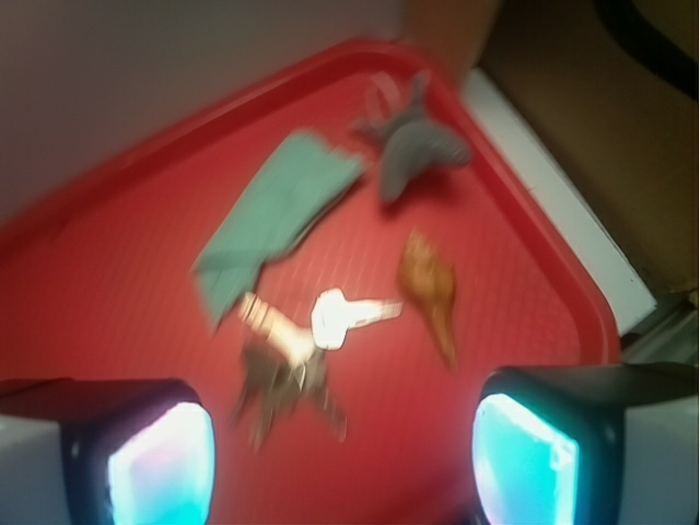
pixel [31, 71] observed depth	18.7 centimeters
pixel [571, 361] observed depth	22.1 centimeters
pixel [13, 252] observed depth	24.6 centimeters
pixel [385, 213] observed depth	24.8 centimeters
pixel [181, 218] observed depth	25.0 centimeters
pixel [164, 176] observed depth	25.9 centimeters
